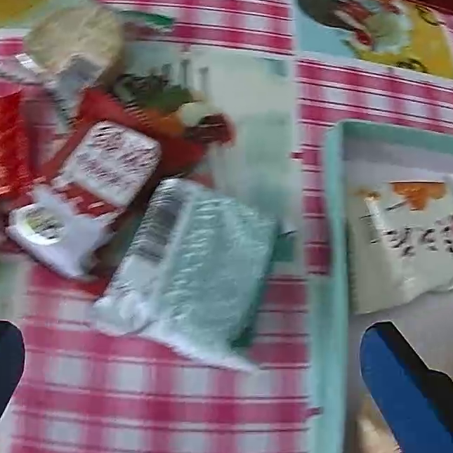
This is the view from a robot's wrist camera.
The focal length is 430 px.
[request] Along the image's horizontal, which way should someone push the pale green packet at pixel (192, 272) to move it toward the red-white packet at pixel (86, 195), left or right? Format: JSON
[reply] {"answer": "left"}
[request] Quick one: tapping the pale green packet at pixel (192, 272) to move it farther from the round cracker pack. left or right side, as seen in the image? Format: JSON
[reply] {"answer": "left"}
